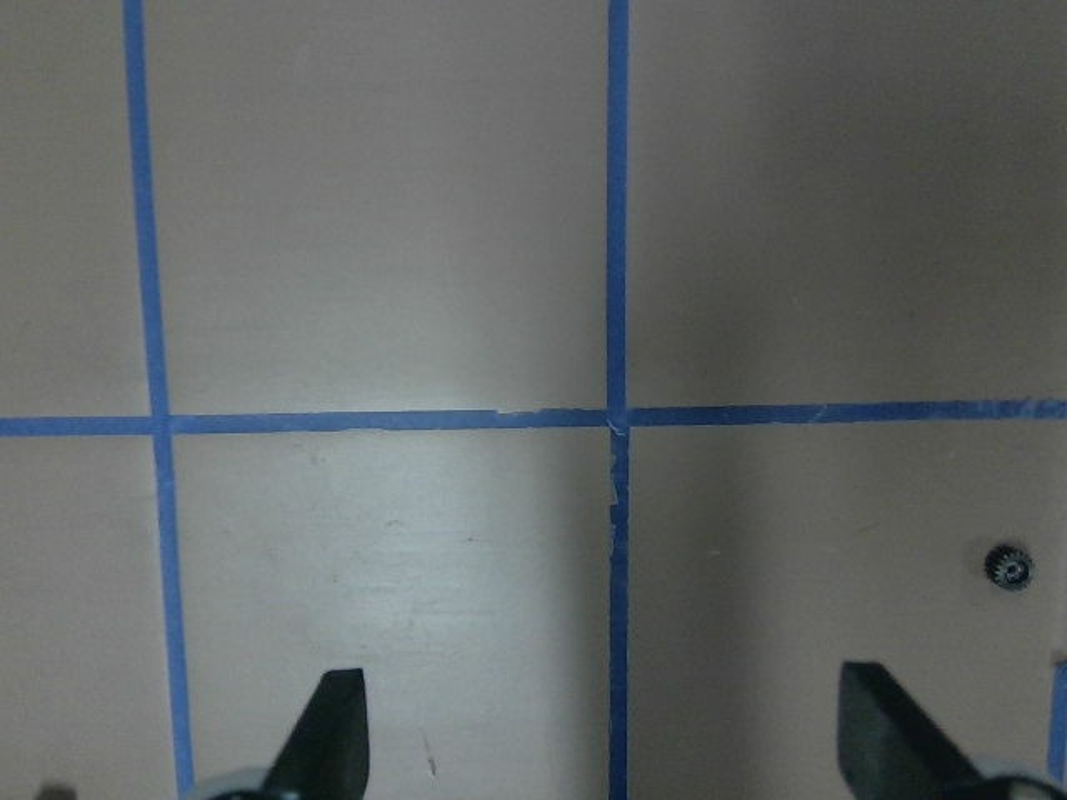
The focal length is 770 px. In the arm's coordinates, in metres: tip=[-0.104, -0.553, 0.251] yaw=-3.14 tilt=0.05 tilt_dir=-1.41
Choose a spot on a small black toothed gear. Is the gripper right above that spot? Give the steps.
Small black toothed gear: at (1009, 565)
Spot straight below the gripper: (569, 481)
Offset right in the picture ≈ 0.231 m
Offset up in the picture ≈ -0.048 m
Picture right, in the arm's axes = (cos(yaw), sin(yaw)) = (cos(-3.14), sin(-3.14)) = (-1.000, -0.002)
Picture up, in the arm's axes = (-sin(yaw), cos(yaw)) = (0.002, -1.000)
Move = offset right · picture right + offset up · picture up = 0.231 · (-1.000, -0.002) + (-0.048) · (0.002, -1.000) = (-0.231, 0.048) m
New position = tip + move = (-0.104, -0.553) + (-0.231, 0.048) = (-0.335, -0.505) m
Length of the move = √((-0.231)² + 0.048²) = 0.236 m
Lined up (within 0.02 m)? 0.236 ≥ 0.02, so no
